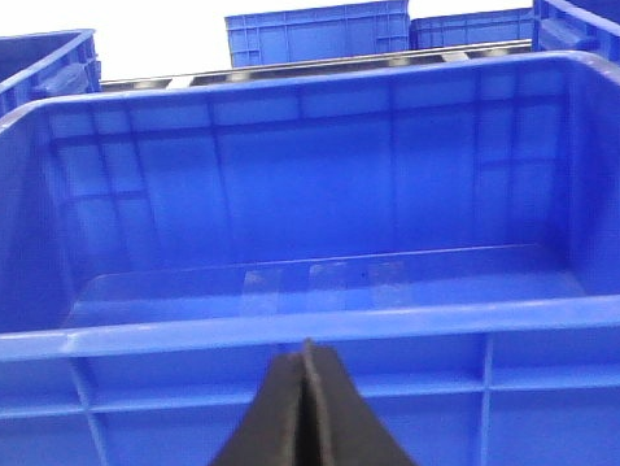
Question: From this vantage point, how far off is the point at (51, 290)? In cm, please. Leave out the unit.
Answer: 48

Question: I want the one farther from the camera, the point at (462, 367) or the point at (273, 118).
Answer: point at (273, 118)

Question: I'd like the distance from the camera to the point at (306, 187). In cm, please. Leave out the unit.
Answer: 51

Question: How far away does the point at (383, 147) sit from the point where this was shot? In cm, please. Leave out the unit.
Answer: 50

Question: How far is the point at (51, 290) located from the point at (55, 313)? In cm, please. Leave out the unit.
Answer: 2

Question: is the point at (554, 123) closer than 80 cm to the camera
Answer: Yes

